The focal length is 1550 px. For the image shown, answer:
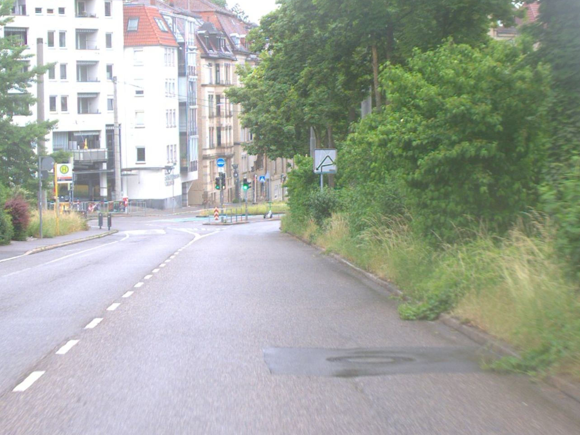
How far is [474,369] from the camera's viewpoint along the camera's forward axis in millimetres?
14028

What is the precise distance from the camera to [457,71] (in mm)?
23061

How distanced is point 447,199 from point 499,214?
0.87m

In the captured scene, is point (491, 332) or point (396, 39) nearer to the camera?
point (491, 332)

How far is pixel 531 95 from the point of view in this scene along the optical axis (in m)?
22.3

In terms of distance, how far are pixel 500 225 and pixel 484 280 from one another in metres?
4.67

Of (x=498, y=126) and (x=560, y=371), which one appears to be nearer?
(x=560, y=371)

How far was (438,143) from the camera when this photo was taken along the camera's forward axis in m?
23.0

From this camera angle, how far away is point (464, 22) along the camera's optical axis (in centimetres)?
2702

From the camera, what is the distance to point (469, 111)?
21999 millimetres

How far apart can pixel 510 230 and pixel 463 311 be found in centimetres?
411

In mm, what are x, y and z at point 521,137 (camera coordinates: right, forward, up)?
(3400, 22933, 1171)

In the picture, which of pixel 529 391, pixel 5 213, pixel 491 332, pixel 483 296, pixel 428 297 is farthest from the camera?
pixel 5 213

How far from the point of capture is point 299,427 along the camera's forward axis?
10.5 m

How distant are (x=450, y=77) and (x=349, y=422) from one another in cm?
1437

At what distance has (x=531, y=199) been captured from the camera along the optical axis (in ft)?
75.1

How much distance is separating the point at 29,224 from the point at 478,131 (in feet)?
135

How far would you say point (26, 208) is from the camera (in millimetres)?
61259

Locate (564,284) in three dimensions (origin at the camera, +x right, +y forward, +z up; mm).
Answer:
(2648, 15041, -646)

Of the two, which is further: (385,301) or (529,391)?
(385,301)

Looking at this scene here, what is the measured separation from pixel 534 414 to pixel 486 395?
3.09 ft

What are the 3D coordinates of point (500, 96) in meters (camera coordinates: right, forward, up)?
(3.06, 22.74, 1.76)

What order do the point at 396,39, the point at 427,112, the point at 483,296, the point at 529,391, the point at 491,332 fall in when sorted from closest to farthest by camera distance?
the point at 529,391, the point at 491,332, the point at 483,296, the point at 427,112, the point at 396,39
